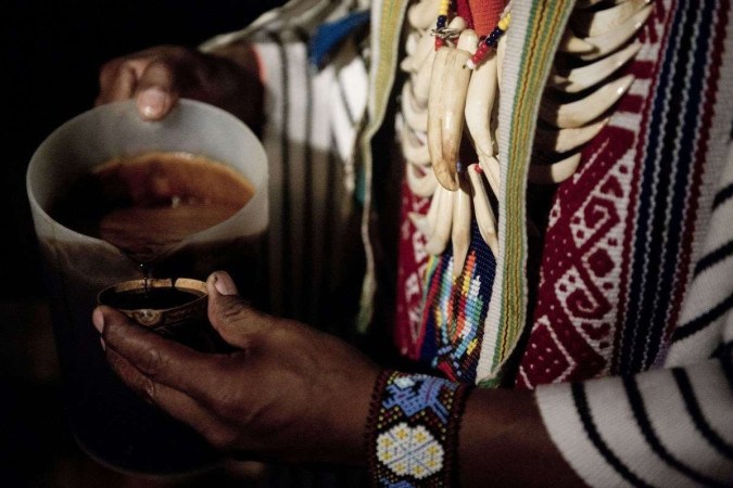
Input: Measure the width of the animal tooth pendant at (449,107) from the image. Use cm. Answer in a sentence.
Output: Side to side, the width of the animal tooth pendant at (449,107) is about 2.1 centimeters.
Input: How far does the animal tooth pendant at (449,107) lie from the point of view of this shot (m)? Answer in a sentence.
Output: The estimated depth of the animal tooth pendant at (449,107) from the camera is 0.577 meters.
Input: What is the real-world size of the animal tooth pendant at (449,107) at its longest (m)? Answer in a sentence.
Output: Tip to tip, the animal tooth pendant at (449,107) measures about 0.090 meters.
